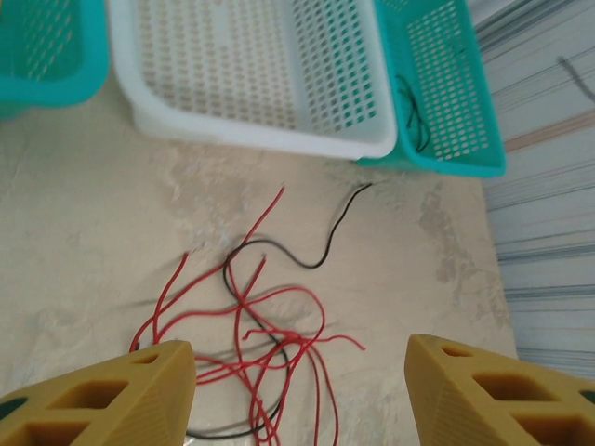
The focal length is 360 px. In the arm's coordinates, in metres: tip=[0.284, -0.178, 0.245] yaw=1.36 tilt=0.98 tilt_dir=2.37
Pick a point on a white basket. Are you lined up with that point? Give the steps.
White basket: pixel (277, 74)
Going straight down, the gripper lands at: (101, 343)
Offset right in the picture ~ 0.134 m
Offset up in the picture ~ 0.297 m
Picture right, in the arm's axes = (cos(yaw), sin(yaw)) = (cos(1.36), sin(1.36)) = (0.209, 0.978)
Picture up, in the arm's axes = (-sin(yaw), cos(yaw)) = (-0.978, 0.209)
Move = offset right * picture right + offset up * picture up = 0.134 * (0.209, 0.978) + 0.297 * (-0.978, 0.209) = (-0.262, 0.193) m
New position = tip + move = (0.284, -0.178) + (-0.262, 0.193) = (0.022, 0.015) m
Distance to move = sqrt((-0.262)**2 + 0.193**2) = 0.325 m
Lined up (within 0.02 m)? 0.325 >= 0.02, so no
